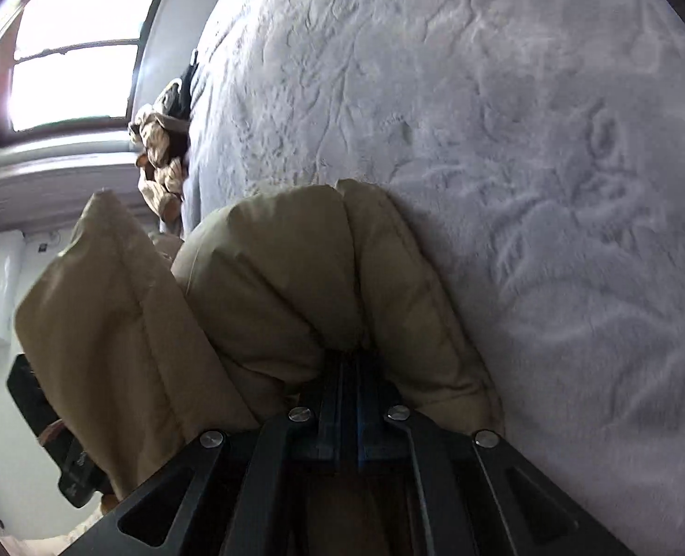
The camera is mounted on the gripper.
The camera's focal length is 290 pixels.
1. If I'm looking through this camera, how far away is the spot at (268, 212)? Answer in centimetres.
11.1 cm
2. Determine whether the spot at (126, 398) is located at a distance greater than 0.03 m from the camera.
Yep
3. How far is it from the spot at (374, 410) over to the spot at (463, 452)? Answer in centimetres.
3.0 cm
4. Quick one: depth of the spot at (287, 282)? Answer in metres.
0.102 m
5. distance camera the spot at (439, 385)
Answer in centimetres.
9.8 cm
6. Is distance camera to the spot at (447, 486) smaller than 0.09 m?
Yep
